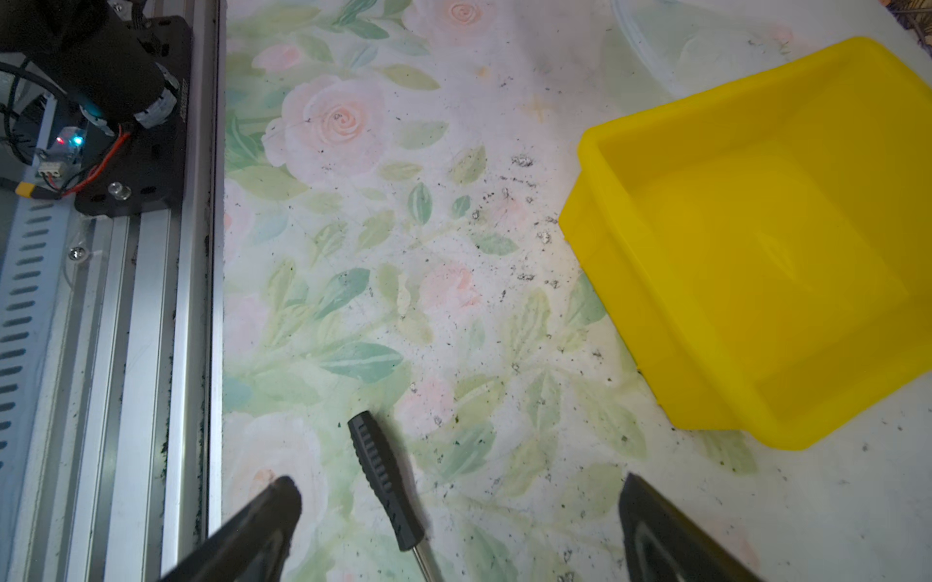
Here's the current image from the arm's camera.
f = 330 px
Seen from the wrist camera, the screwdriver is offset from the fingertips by 4.8 centimetres to the left.
